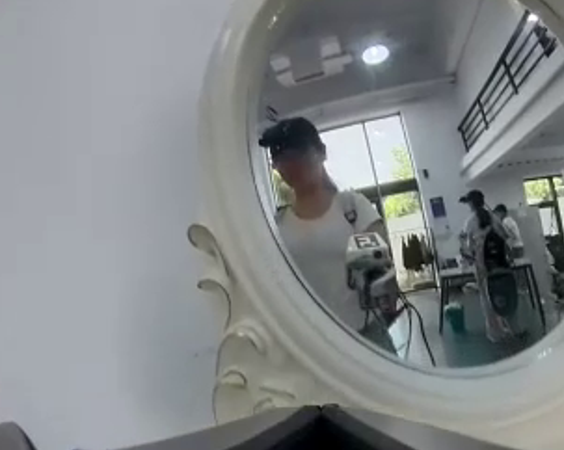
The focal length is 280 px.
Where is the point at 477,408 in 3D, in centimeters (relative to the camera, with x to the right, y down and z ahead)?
(18.0, 16.6, 18.7)

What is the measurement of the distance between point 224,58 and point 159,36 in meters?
0.212

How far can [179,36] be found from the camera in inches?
16.12

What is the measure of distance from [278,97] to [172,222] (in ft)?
0.683

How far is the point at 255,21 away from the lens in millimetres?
316

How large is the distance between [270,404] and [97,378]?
36.3 cm

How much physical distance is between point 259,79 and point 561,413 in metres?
0.504

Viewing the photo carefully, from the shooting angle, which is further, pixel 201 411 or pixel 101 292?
pixel 101 292

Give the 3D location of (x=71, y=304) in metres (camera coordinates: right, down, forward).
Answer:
(-0.383, 0.128, 0.440)

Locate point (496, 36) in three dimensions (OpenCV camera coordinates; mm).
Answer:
(241, -237, 254)

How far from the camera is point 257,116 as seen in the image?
317 millimetres

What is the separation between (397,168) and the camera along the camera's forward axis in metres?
0.314

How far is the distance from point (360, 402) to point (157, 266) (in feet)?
1.021

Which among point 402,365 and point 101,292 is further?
point 101,292

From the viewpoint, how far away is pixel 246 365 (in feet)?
0.925

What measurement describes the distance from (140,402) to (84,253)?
0.261m

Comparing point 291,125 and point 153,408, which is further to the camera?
point 153,408

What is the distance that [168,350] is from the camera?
362 mm

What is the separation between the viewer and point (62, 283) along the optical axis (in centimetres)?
45.2

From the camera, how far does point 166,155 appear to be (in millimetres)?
389

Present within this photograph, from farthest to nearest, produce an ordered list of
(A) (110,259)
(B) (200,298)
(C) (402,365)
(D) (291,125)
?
(A) (110,259) → (B) (200,298) → (D) (291,125) → (C) (402,365)

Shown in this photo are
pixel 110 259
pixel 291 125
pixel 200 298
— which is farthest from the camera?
pixel 110 259

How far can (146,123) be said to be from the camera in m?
0.409
